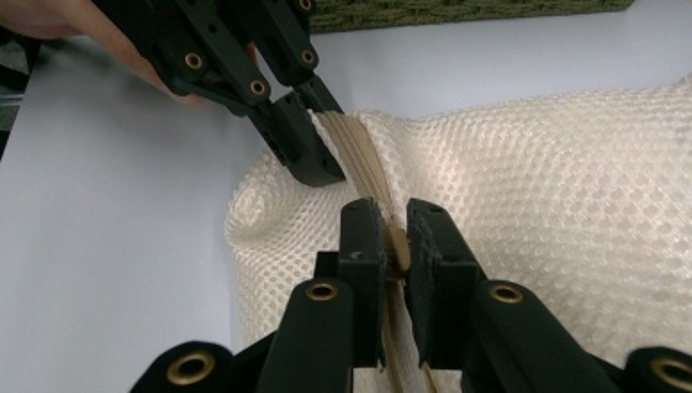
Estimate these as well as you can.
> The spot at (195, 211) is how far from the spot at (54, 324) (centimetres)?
approximately 7 centimetres
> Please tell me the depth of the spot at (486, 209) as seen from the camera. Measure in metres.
approximately 0.13 metres
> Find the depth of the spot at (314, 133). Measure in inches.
approximately 6 inches
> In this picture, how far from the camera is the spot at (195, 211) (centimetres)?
approximately 19 centimetres
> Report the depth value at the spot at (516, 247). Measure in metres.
approximately 0.11 metres
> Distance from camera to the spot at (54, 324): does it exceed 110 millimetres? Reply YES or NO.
YES
